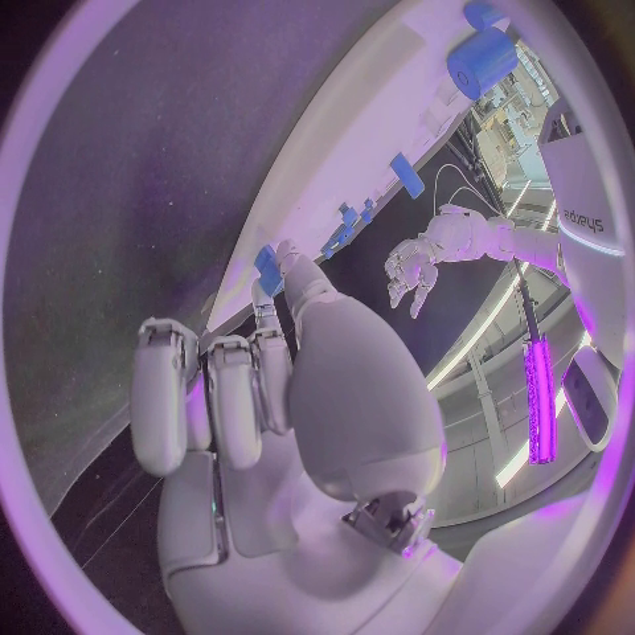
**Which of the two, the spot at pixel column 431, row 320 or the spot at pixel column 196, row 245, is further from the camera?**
spot at pixel column 431, row 320

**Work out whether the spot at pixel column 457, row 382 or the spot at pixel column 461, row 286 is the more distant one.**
spot at pixel column 457, row 382

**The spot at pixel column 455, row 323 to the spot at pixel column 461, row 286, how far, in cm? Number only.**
25.1

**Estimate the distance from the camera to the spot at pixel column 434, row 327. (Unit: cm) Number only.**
124.4

